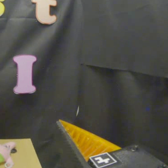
pixel (101, 85) distance to camera: 970 millimetres
viewer distance to pixel (40, 93): 1046 millimetres
deeper object, pixel (75, 58) vs pixel (2, 96): pixel (75, 58)
viewer distance to pixel (52, 40): 993 millimetres
